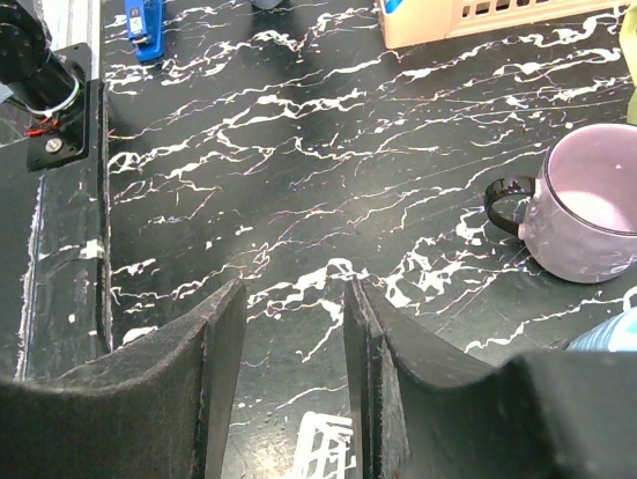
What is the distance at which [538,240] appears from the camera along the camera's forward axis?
332 millimetres

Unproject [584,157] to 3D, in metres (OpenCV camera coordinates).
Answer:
(0.192, -0.059, 0.324)

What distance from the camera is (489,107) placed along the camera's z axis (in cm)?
43.6

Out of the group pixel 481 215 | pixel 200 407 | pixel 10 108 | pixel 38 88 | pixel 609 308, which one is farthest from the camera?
pixel 10 108

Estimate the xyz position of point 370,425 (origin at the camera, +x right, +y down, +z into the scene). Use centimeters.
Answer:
(1.3, 4.7, 11.5)

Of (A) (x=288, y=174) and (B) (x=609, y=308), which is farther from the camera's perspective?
(A) (x=288, y=174)

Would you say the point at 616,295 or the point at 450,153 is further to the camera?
the point at 450,153

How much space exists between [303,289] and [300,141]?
0.16 metres

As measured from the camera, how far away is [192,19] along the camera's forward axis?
581 millimetres

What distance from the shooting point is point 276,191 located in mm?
431

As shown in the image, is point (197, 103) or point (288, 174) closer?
point (288, 174)

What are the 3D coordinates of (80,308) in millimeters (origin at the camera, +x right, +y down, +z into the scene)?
(-216, 62, 410)

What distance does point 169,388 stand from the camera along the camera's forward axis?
2.95 inches

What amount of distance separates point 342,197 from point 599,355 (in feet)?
1.26

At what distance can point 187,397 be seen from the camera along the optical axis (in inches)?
3.40

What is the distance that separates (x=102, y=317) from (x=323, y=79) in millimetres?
325

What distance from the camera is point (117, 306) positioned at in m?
0.40

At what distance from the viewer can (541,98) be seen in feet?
1.41

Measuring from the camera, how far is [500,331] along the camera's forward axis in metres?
0.34

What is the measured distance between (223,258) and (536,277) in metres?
0.26

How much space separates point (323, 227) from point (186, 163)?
6.57 inches

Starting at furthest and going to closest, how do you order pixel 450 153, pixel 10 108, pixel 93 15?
pixel 93 15 > pixel 10 108 > pixel 450 153

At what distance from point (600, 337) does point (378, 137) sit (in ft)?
0.86
